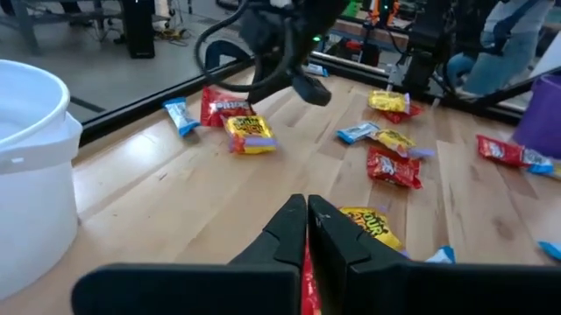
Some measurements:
Query: Based on the photo, which is farther from the gripper's fingertips: the red packet at <223, 106> or the yellow packet at <366, 217>?
Result: The red packet.
Query: Seen from the wrist camera, is moving the yellow candy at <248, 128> toward the yellow packet at <366, 217> a move to the right or to the left?
Result: Right.
Query: The yellow candy doesn't move. Which direction in the frame, up or down, does the yellow packet at <366, 217> have to travel to reach it?
Result: Up.
Query: Would the fingertips stop short of being level with the yellow candy if the gripper moved 0.7 m the way it points? Write 1 for yes and 0 for no.
Result: 0
